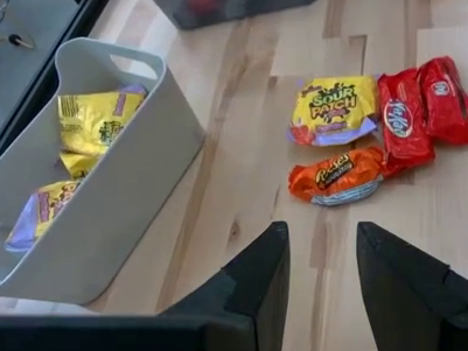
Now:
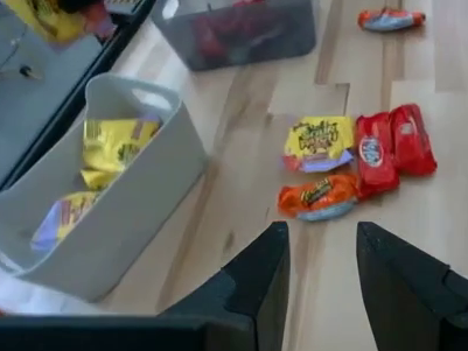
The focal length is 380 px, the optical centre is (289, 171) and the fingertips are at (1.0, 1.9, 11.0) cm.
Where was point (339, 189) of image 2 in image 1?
[362, 167]
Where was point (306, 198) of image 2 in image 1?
[322, 179]
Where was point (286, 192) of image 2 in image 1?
[298, 173]
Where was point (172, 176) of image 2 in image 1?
[163, 158]
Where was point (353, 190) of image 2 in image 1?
[378, 167]
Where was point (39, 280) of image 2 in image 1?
[16, 289]
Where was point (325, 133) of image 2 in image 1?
[340, 98]
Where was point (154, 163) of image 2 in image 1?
[140, 143]
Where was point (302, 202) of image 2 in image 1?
[318, 183]
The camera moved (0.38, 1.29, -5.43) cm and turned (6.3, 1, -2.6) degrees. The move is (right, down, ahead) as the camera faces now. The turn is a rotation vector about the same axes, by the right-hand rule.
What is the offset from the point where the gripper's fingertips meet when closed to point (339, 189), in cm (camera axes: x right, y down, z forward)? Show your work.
In image 1: (362, 167)
Lens distortion: small
Without the rotation = (362, 167) rotated by (-6.3, -1, 2.6) degrees = (355, 212)
Parallax in y = 212 − 189 = 23 px
Pixels from centre = 212 − 171 = 41 px
Depth = (focal length × move down − pixels from centre × move ahead) ÷ parallax = (380 × 1.29 − 41 × (-5.43)) ÷ 23 = (490.2 − (-222.63)) ÷ 23 = 712.83 ÷ 23 = 31.0 cm
Right of the camera = (x − centre x) × depth ÷ focal length = (339 − 289) × 31.0 ÷ 380 = 4.1 cm
Down from the camera = (y − centre y) × depth ÷ focal length = (189 − 171) × 31.0 ÷ 380 = 1.5 cm
Offset = (right, down, depth) − fingertips = (4.1, 1.5, 31.0) − (1.0, 1.9, 11.0) = (3.1, -0.4, 20.0) cm
Between the fingers? no
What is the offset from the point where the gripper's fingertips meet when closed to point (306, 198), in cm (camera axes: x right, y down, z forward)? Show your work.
In image 1: (322, 179)
Lens distortion: small
Without the rotation = (322, 179) rotated by (-6.3, -1, 2.6) degrees = (314, 222)
Parallax in y = 222 − 198 = 24 px
Pixels from centre = 222 − 171 = 51 px
Depth = (focal length × move down − pixels from centre × move ahead) ÷ parallax = (380 × 1.29 − 51 × (-5.43)) ÷ 24 = (490.2 − (-276.93)) ÷ 24 = 767.13 ÷ 24 = 32.0 cm
Right of the camera = (x − centre x) × depth ÷ focal length = (306 − 289) × 32.0 ÷ 380 = 1.4 cm
Down from the camera = (y − centre y) × depth ÷ focal length = (198 − 171) × 32.0 ÷ 380 = 2.3 cm
Offset = (right, down, depth) − fingertips = (1.4, 2.3, 32.0) − (1.0, 1.9, 11.0) = (0.4, 0.4, 21.0) cm
Between the fingers? no
